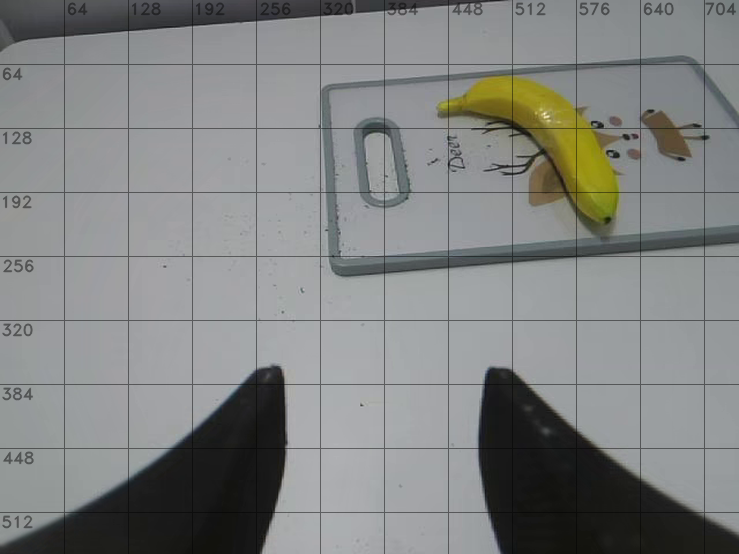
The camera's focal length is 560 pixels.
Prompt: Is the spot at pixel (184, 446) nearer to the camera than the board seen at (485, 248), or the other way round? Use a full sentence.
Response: Weighing the board seen at (485, 248) against the spot at pixel (184, 446) for camera distance, the nearer is the spot at pixel (184, 446).

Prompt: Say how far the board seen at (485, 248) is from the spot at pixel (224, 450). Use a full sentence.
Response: The direct distance between the board seen at (485, 248) and the spot at pixel (224, 450) works out to 35.1 cm.

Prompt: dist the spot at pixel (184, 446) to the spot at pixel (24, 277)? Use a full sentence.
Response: Going straight from the spot at pixel (184, 446) to the spot at pixel (24, 277) covers 42.1 cm.

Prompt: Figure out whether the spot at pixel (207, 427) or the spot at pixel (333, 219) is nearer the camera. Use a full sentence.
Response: Comparing the spot at pixel (333, 219) and the spot at pixel (207, 427), the smaller distance from the camera belongs to the spot at pixel (207, 427).

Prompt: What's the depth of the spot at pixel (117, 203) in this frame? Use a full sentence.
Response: Measured from the camera, the spot at pixel (117, 203) is 48.0 cm away.

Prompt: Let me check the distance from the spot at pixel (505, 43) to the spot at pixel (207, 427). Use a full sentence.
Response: From the spot at pixel (505, 43) to the spot at pixel (207, 427) it is 58.1 cm.

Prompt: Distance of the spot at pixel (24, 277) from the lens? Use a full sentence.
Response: The distance between the lens and the spot at pixel (24, 277) is 43.4 cm.

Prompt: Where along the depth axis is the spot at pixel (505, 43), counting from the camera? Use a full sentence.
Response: From the viewpoint of this photo, the spot at pixel (505, 43) is 58.9 cm away.

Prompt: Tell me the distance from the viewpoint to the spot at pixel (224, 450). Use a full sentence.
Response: The spot at pixel (224, 450) has a depth from the camera of 8.4 cm.

